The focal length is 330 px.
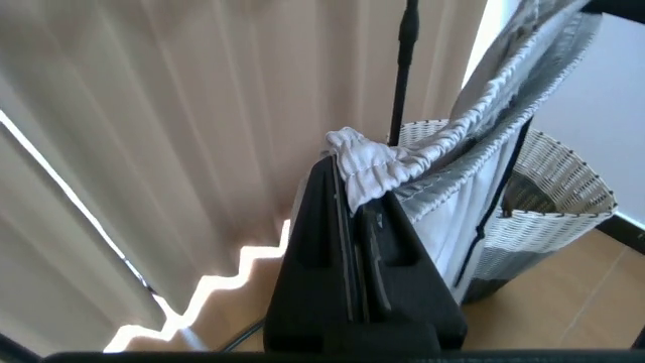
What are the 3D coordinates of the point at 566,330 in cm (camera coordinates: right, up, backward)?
(74.2, -44.8, -96.2)

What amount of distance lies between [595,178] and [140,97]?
3.493 feet

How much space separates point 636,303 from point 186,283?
141.1cm

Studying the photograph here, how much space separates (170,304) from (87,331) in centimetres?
21.1

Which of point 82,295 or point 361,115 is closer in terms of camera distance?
point 82,295

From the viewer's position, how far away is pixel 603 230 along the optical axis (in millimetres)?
1205

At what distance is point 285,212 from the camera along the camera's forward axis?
1.115 meters

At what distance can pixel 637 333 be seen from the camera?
0.958 meters

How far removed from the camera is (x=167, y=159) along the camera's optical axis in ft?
2.379

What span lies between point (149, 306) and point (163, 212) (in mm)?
313

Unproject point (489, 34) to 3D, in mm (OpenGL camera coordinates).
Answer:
(642, 547, -1218)

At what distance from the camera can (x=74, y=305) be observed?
32.11 inches

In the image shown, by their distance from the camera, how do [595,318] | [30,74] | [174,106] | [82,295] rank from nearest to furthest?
1. [30,74]
2. [174,106]
3. [82,295]
4. [595,318]

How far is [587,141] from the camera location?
1.146m

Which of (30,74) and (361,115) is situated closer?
(30,74)

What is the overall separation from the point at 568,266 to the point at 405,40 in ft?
3.404

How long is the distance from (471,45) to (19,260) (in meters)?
1.507

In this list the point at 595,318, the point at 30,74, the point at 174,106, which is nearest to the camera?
the point at 30,74

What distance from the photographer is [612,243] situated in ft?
3.830

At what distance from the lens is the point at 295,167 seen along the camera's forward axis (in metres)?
1.019

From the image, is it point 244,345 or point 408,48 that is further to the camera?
point 244,345

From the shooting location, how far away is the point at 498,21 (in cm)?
117.6

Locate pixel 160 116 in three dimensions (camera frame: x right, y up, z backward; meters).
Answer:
(-0.320, 0.130, -0.661)
